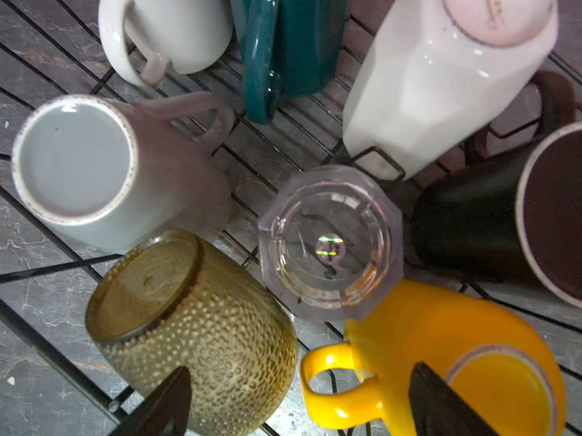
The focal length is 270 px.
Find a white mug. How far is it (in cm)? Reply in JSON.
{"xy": [179, 32], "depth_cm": 17.8}
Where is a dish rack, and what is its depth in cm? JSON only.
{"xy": [108, 402], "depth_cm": 11.4}
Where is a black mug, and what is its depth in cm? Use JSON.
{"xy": [558, 219], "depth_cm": 11.6}
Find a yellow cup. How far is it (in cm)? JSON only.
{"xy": [434, 325], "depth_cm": 11.7}
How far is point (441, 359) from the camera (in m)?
0.110
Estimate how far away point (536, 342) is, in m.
0.114
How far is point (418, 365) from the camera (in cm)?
8.6
